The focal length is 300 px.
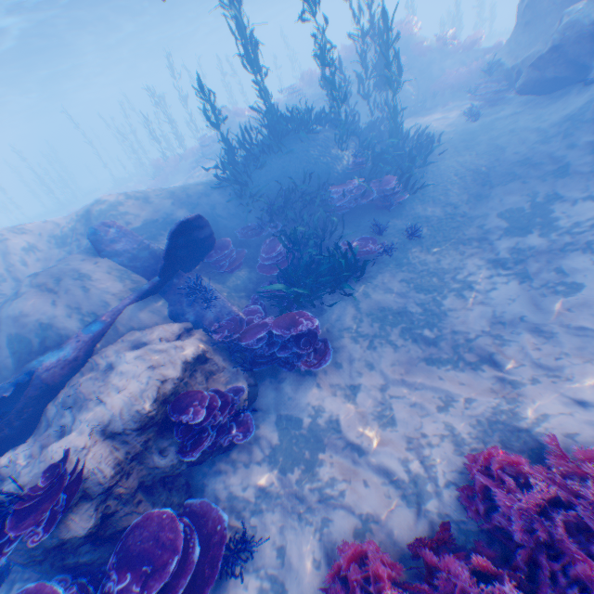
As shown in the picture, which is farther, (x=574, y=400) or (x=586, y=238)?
(x=586, y=238)

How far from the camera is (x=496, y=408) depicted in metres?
5.11

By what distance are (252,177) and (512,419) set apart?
32.9 feet

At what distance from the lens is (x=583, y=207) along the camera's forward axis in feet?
22.2

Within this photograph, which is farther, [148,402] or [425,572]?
[148,402]

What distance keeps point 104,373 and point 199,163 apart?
58.4 ft

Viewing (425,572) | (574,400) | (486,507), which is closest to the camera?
(425,572)

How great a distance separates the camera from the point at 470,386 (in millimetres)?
5668

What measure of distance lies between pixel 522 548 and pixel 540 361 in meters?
3.34

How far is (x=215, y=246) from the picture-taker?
895cm

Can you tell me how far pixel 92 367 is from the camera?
20.9 ft

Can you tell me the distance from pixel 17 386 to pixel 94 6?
31.0 m

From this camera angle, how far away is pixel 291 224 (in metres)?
10.1

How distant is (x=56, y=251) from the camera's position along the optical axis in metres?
10.1

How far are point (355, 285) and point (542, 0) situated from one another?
1270 cm

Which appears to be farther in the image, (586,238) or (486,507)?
(586,238)

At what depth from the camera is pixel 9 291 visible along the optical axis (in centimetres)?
931

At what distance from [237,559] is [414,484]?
3015 millimetres

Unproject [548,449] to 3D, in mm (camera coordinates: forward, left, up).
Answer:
(4262, -3602, -2191)

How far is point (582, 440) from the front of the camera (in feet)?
13.7

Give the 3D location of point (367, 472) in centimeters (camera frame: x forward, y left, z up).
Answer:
(514, -121, -304)

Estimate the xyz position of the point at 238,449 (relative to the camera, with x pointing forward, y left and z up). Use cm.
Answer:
(593, 118, -305)

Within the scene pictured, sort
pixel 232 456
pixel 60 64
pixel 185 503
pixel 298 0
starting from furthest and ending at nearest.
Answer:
pixel 298 0 > pixel 60 64 > pixel 232 456 > pixel 185 503
